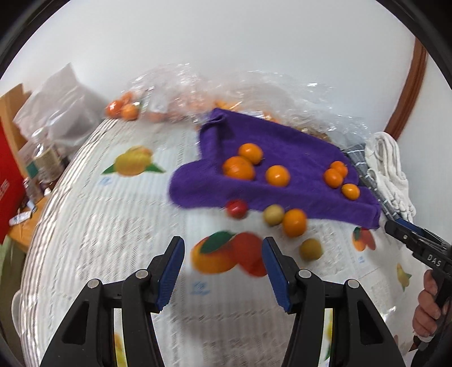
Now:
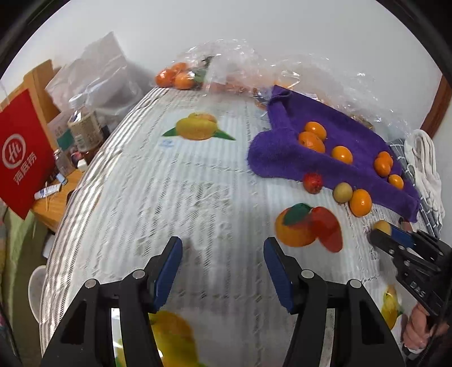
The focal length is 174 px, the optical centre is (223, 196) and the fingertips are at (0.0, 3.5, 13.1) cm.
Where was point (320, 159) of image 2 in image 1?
[241, 186]
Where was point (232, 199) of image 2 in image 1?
[153, 231]
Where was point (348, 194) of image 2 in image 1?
[279, 215]
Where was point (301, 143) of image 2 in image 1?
[221, 172]
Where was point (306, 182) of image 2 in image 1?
[228, 209]
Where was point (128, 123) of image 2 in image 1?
[78, 160]
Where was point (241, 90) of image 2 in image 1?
[181, 117]
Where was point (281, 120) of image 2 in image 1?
[206, 149]
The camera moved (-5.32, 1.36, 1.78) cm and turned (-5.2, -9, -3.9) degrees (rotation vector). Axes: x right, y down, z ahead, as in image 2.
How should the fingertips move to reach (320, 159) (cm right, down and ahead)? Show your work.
In image 1: (241, 186)
Lens distortion: too large to triangulate
Depth: about 16.0 cm
Right of the camera: about 10.2 cm
Down from the camera: about -3.9 cm
Offset = (right, down, depth) - fingertips = (10.2, -3.9, 16.0) - (0.0, 3.5, 13.1) = (10.2, -7.4, 2.9) cm
Would the fingertips close on that exact spot? no
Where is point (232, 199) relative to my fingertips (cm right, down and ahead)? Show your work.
In image 1: (153, 231)
Lens distortion: too large to triangulate
Depth: about 15.4 cm
Right of the camera = (x - centre x) * depth / focal length = (232 - 223) * 15.4 / 174 = 0.8 cm
Down from the camera = (y - centre y) * depth / focal length = (199 - 196) * 15.4 / 174 = 0.3 cm
Offset = (right, down, depth) - fingertips = (0.8, 0.3, 15.4) - (0.0, 3.5, 13.1) = (0.8, -3.2, 2.3) cm
Would the fingertips close on that exact spot? no
